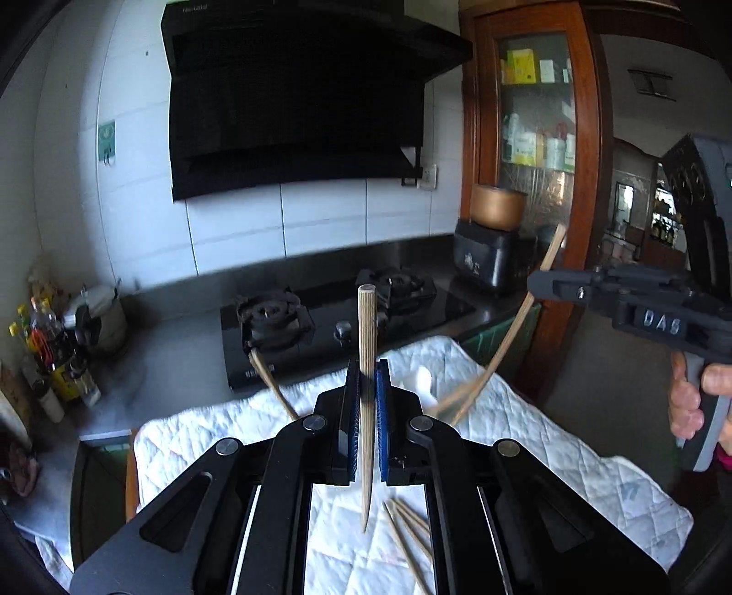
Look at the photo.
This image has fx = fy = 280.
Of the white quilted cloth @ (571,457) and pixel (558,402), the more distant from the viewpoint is pixel (558,402).
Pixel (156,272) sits 29.7 in from the camera.
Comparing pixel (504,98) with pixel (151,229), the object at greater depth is pixel (504,98).
